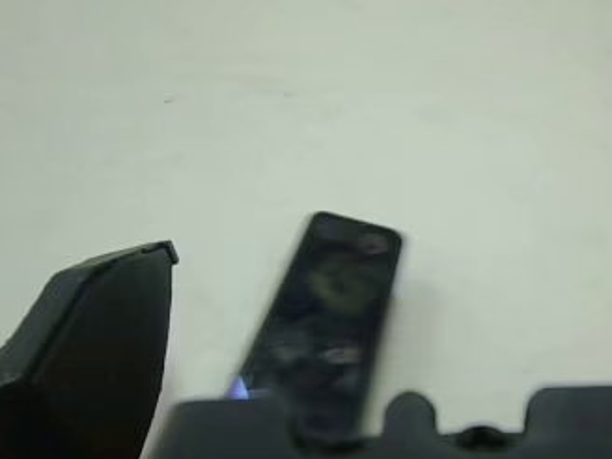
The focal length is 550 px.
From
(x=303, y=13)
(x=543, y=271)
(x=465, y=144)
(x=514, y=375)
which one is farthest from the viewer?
(x=303, y=13)

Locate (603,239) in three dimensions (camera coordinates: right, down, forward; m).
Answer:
(0.103, 0.003, 0.177)

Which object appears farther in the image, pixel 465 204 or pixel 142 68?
pixel 142 68

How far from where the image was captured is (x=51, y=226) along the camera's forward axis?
16.4 centimetres

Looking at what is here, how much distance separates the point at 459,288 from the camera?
154 mm

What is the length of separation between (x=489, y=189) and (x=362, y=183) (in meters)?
0.047

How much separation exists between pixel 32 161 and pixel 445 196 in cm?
12.7

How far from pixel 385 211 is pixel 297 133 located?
0.169 feet

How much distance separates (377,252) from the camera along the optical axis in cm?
14.3

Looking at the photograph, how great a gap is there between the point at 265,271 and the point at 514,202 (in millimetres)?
93

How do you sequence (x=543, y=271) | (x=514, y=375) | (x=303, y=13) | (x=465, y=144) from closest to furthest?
(x=514, y=375) < (x=543, y=271) < (x=465, y=144) < (x=303, y=13)

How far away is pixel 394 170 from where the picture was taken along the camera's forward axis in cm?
19.8

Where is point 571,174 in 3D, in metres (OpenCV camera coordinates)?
(0.105, -0.023, 0.208)

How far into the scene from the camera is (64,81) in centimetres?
22.2

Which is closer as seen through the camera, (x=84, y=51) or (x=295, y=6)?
(x=84, y=51)

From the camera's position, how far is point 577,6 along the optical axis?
0.384m

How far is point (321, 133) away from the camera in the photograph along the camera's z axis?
21.3 cm

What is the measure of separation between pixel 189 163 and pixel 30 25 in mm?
108

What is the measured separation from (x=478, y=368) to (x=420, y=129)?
0.386 ft

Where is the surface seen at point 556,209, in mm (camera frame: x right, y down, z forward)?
(90, -8, 189)

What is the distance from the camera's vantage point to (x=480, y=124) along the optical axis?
232 mm

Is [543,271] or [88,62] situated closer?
[543,271]

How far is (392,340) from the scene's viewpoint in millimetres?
138
